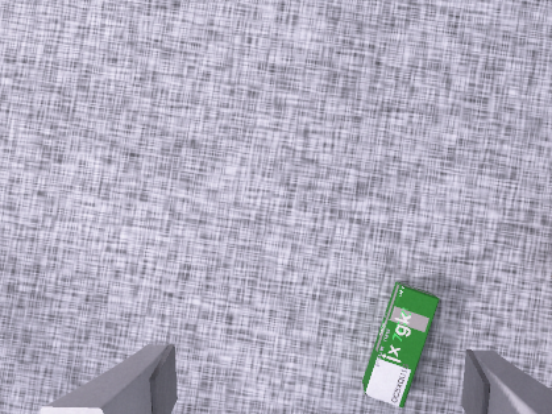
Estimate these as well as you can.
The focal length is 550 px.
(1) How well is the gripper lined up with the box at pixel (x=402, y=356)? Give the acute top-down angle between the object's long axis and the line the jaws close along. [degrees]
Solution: 72
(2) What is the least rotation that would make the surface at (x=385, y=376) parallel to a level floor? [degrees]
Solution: 0
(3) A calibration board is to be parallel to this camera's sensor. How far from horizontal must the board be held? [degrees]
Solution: 6
